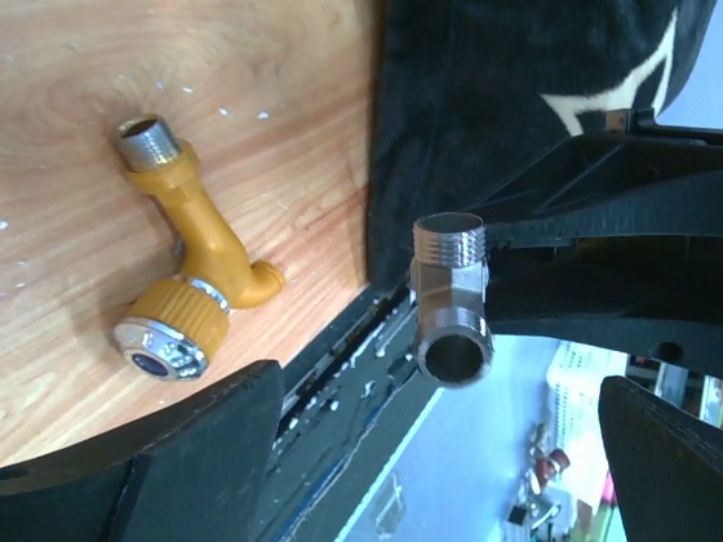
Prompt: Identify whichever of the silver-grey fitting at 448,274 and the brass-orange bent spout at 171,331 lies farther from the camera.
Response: The brass-orange bent spout is farther.

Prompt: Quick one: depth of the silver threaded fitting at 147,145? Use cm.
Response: 21.0 centimeters or so.

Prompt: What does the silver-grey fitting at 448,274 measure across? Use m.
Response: I'd estimate 0.018 meters.

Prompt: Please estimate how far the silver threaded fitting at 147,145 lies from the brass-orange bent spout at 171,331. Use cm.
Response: I'd say 7.1 centimeters.

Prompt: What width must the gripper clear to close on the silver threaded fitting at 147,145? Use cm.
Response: The silver threaded fitting at 147,145: about 2.0 centimeters.

